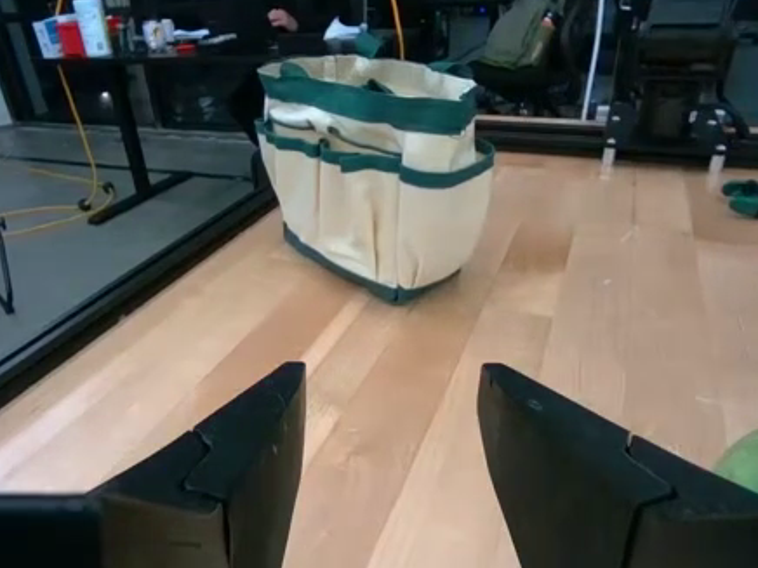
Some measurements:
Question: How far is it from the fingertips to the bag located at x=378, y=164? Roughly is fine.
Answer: 267 mm

